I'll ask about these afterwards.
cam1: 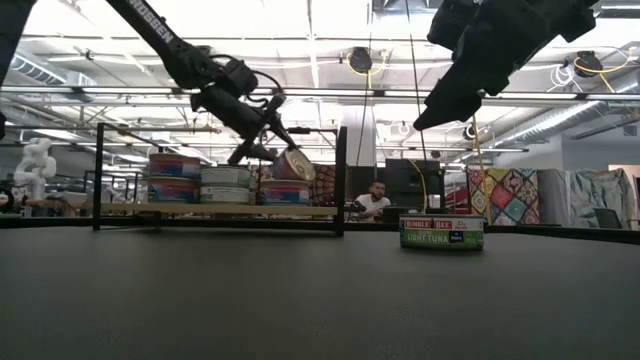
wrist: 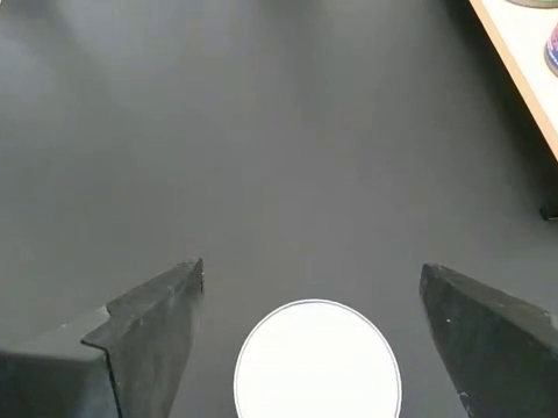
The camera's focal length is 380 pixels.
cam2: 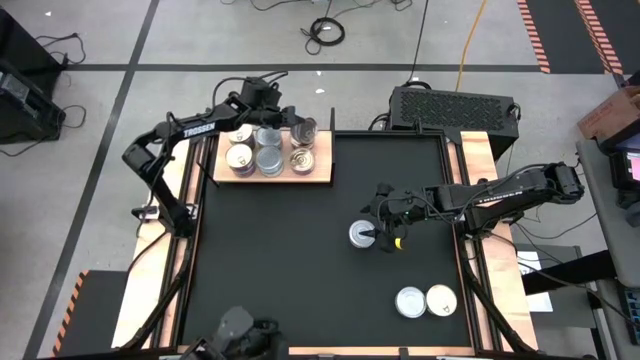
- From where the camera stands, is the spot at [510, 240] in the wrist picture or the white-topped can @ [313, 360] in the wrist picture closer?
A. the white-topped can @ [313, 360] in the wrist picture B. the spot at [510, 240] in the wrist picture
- A. the white-topped can @ [313, 360] in the wrist picture
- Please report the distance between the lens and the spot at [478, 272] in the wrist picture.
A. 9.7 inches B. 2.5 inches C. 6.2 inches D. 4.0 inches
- A. 9.7 inches
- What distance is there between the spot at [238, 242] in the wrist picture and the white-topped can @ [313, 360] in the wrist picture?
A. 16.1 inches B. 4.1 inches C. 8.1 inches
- B. 4.1 inches
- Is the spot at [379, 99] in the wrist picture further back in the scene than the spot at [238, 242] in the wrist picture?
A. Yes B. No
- A. Yes
